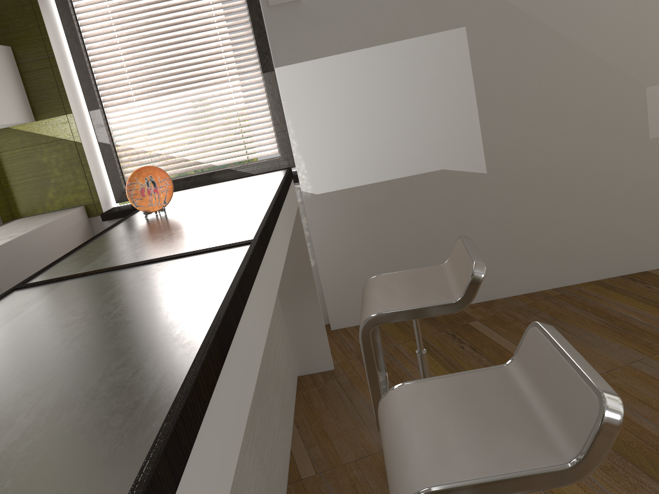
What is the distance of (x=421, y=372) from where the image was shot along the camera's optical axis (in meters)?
2.10

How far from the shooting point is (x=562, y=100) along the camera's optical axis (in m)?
3.30

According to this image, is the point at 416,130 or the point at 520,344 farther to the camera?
the point at 416,130

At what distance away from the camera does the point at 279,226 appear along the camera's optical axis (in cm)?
199

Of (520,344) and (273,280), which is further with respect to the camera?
(273,280)

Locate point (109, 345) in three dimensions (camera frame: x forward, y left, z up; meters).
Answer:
(0.95, 0.37, -0.16)

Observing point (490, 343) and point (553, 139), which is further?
point (553, 139)

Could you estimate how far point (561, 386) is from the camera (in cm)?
114

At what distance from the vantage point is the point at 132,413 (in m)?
0.70

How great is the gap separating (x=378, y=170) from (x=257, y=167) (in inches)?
31.5

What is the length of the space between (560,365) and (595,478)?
1.09 metres

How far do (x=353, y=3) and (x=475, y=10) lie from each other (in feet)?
2.24

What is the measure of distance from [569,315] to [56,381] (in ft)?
9.67

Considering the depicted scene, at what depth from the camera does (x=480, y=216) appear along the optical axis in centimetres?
348

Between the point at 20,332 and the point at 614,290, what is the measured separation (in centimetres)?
325

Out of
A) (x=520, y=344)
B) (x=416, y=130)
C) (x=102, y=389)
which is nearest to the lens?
(x=102, y=389)

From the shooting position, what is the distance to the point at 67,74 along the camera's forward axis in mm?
3447

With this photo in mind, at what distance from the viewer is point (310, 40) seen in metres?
3.21

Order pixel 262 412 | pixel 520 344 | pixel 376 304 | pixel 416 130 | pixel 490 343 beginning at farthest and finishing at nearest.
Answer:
pixel 416 130
pixel 490 343
pixel 262 412
pixel 376 304
pixel 520 344

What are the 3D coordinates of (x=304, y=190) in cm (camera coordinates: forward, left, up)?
(343, 15, 34)

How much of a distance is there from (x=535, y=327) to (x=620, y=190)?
2526 mm

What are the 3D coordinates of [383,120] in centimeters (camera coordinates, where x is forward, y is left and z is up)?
(332, -31, 74)

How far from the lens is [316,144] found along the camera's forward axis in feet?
11.0
